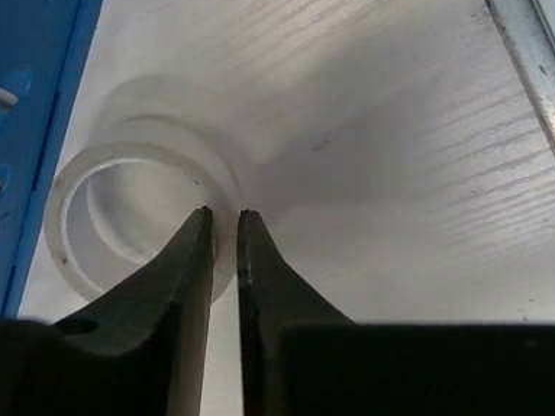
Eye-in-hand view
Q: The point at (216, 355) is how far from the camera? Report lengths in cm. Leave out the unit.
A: 18.4
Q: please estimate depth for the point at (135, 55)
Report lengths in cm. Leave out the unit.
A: 15.0
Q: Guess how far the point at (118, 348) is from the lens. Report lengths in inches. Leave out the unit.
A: 2.4
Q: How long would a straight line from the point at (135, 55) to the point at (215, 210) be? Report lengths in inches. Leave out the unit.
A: 1.9
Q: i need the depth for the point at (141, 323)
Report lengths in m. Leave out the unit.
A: 0.077
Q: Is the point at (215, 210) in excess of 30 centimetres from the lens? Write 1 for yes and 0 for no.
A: 0
